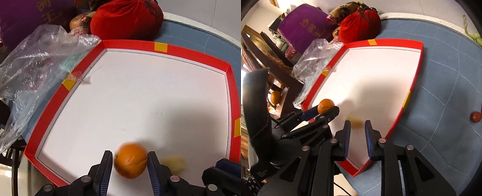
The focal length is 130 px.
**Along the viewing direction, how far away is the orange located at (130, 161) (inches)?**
4.1 inches.

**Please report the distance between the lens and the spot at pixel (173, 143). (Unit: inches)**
5.3 inches.

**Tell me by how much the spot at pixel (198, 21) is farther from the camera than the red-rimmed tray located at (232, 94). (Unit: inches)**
5.9 inches.

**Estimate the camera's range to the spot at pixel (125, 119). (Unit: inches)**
6.5 inches.

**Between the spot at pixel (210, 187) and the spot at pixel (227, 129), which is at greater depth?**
The spot at pixel (227, 129).

